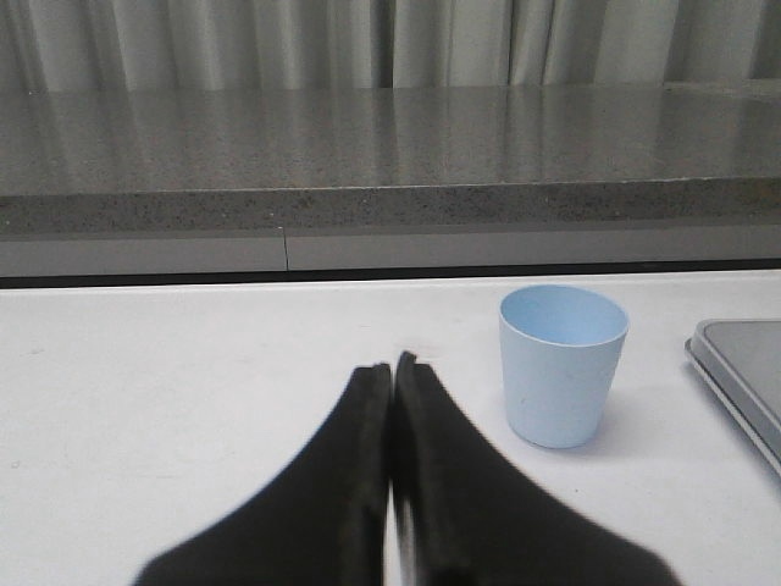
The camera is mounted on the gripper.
In reality, the cup at x=561, y=364 is 66 mm wide.
The range from the camera to the cup at x=561, y=364 is 335 mm.
The longest measurement of the cup at x=561, y=364 is around 103 mm.
